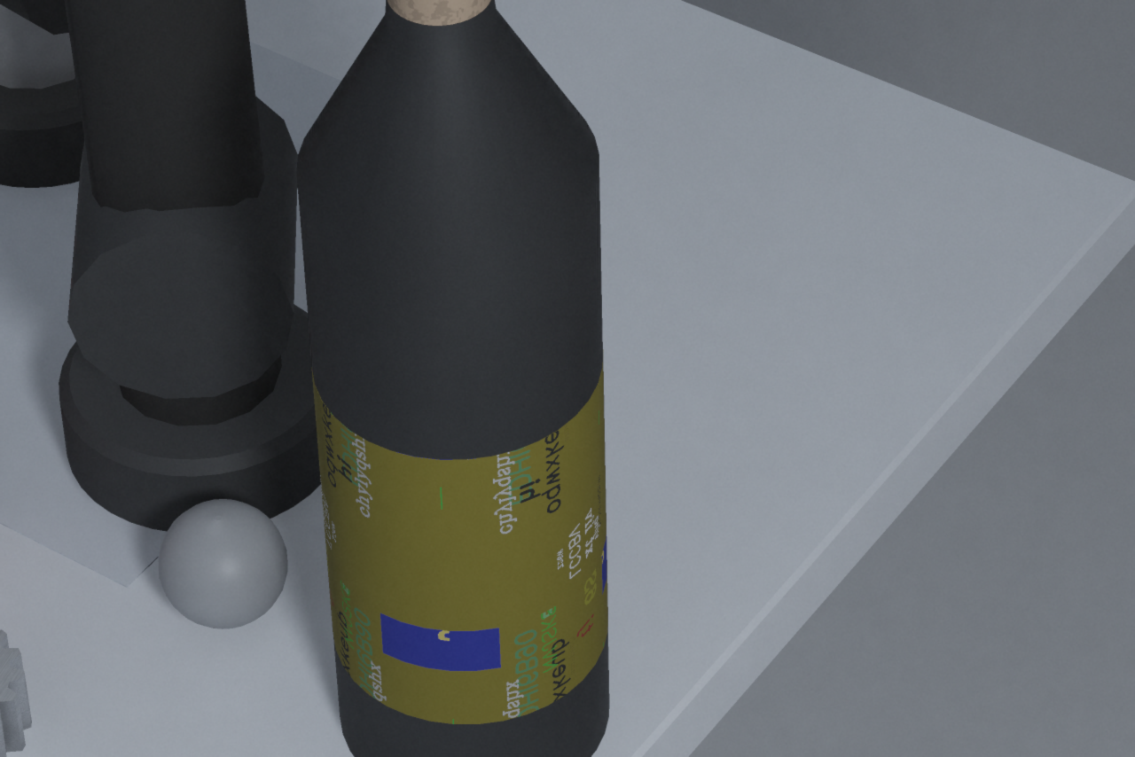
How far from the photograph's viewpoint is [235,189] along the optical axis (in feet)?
4.741

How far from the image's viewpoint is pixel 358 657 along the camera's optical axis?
1.400 m

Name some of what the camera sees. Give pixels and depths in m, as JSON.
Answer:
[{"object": "ball", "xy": [223, 564], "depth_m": 1.455}]

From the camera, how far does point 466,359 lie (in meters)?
1.291

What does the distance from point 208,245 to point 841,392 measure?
0.825 feet

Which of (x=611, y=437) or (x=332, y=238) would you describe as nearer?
(x=332, y=238)

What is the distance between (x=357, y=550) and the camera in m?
1.363

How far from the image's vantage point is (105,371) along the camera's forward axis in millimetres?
1470

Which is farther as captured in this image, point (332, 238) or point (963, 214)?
point (963, 214)

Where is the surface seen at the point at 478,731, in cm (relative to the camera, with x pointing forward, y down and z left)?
(139.9, 11.1, 2.8)

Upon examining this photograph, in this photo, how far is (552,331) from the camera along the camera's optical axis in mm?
1299

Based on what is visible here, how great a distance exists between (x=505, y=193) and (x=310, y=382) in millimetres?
270

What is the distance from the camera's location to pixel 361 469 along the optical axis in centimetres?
133.6

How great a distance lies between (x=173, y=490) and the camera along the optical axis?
1.497 m

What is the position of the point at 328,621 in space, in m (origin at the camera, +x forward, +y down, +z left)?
(1.486, 0.081, 0.079)

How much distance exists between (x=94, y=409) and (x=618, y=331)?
0.642ft

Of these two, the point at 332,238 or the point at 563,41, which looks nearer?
the point at 332,238

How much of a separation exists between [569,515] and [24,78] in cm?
37.5
